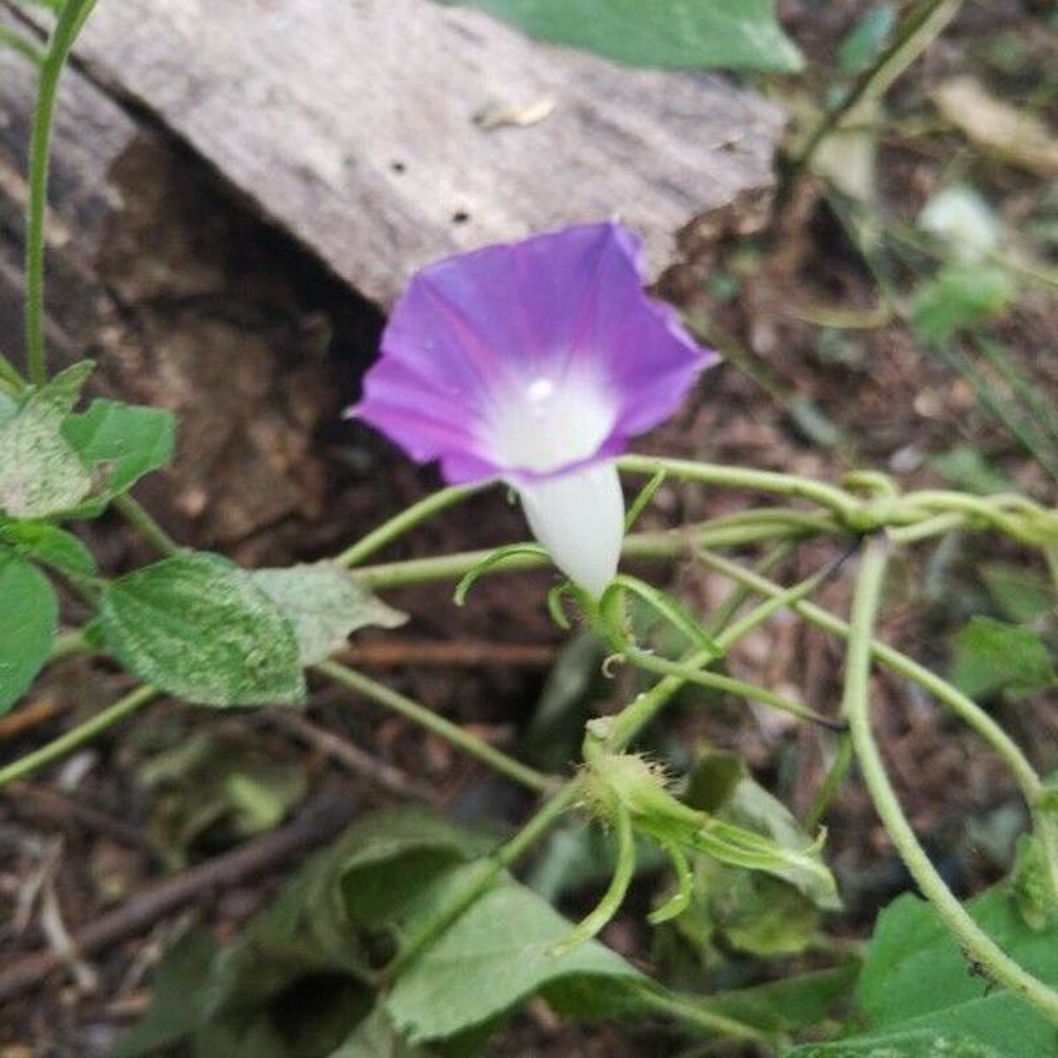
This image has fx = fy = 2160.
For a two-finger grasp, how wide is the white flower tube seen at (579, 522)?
0.6 inches

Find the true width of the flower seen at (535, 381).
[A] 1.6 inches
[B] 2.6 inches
A

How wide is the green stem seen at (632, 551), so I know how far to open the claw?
0.1 inches

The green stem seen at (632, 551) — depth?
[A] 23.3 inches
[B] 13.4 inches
B

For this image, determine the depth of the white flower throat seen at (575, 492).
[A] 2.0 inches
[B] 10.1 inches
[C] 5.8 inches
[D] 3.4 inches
B

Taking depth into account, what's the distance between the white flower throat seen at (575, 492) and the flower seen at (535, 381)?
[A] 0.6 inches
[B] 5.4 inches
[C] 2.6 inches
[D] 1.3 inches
A

